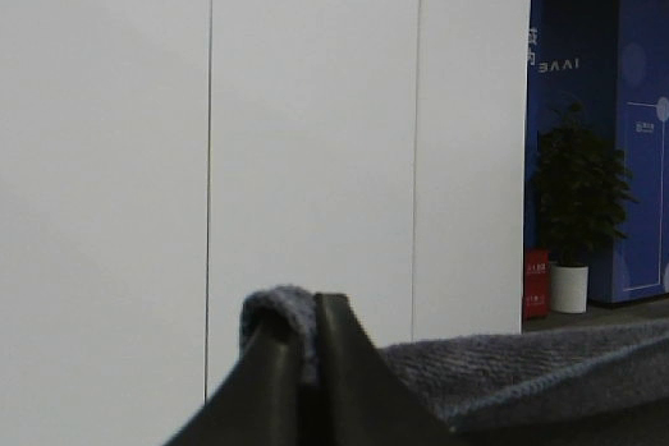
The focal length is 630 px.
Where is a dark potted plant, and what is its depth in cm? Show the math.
Pixel: (582, 175)
Edges: (537, 211), (623, 201)
Size in pixels = sqrt((623 - 537)^2 + (211 - 201)^2) = 87 px
True size ≈ 80.9 cm
Depth = focal length * true size / size in pixels = 630 * 80.9 / 87 = 585.8 cm
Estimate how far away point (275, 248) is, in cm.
102.5
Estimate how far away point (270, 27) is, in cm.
102.1
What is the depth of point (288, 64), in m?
1.043
